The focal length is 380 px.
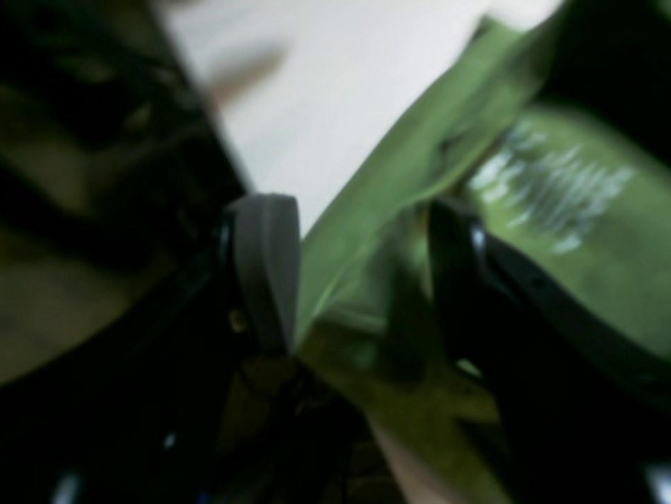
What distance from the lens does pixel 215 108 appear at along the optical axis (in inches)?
8.62

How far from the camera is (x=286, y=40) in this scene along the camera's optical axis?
22.1cm

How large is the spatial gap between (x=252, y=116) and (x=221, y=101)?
0.069 ft

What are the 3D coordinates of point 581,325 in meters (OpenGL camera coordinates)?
(0.042, -0.012, -0.062)

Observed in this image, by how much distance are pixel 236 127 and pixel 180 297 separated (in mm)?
160

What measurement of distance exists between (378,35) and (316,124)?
64 millimetres

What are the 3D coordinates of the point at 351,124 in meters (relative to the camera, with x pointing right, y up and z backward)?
(0.009, 0.067, -0.202)

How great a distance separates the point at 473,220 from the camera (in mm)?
85

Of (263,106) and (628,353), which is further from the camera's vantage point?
(263,106)

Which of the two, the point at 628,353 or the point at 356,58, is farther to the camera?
the point at 356,58

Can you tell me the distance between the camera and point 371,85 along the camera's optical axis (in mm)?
206

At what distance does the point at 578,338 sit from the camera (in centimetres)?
5.9

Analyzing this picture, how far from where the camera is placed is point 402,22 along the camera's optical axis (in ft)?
0.698

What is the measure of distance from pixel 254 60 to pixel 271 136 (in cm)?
4.9

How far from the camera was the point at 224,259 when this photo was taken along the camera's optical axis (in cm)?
8.3

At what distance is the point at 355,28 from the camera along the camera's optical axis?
0.216m

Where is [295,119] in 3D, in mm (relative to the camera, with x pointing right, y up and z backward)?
(-21, 71, -209)

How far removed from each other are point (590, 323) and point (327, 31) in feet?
0.696

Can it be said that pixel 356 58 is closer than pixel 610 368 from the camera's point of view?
No

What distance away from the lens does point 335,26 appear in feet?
0.714
